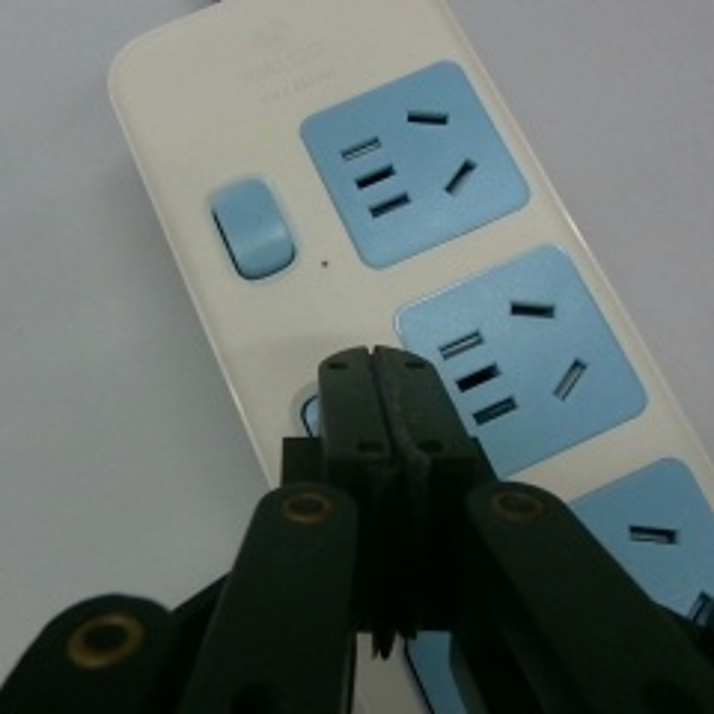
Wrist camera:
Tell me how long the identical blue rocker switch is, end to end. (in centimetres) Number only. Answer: 2.0
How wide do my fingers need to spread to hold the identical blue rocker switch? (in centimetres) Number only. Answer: 1.1
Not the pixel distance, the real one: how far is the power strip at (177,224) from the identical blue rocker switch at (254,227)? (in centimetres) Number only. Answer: 1.5
